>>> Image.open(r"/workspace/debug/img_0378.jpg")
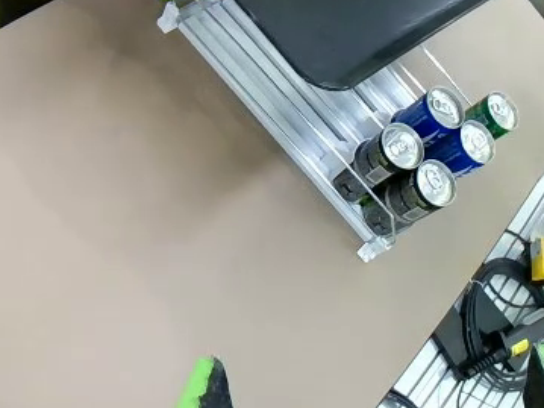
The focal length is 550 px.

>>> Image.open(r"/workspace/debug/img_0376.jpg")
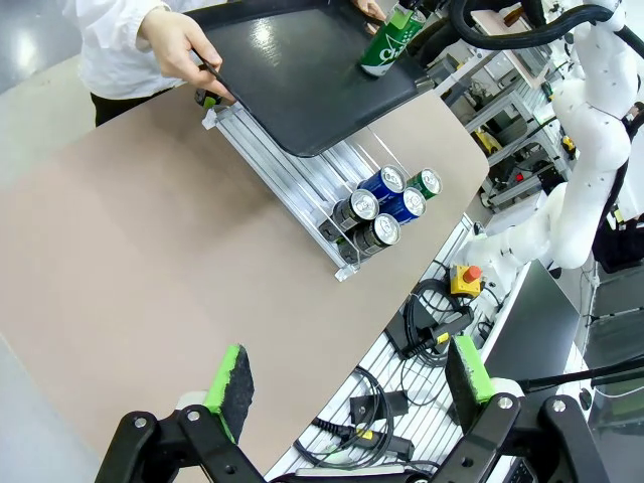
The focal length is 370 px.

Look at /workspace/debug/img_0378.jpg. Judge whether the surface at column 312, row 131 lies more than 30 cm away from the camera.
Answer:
Yes.
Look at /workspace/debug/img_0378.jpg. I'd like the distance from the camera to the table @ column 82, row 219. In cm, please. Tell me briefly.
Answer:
The depth is 52.9 cm.
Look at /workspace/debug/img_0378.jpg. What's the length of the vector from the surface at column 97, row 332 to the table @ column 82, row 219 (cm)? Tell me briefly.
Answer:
My estimate is 11.3 cm.
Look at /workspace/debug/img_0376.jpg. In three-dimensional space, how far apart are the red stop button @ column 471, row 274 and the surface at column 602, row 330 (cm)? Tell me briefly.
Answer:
About 305.7 cm, straight-line.
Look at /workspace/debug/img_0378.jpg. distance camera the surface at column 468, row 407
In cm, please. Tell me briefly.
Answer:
78.9 cm or so.
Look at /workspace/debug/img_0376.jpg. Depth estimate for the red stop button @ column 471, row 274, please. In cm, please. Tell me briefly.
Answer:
Around 90.9 cm.
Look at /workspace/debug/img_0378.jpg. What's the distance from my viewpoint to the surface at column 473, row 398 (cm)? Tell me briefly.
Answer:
Maybe 79.6 cm.
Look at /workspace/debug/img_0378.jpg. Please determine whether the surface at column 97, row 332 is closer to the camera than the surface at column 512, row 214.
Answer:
Yes.
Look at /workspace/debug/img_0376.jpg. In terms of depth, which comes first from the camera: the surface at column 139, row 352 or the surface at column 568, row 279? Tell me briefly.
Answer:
Going with the surface at column 139, row 352.
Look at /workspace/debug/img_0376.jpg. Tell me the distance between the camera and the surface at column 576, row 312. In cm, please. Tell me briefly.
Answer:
It's 114.5 cm away.
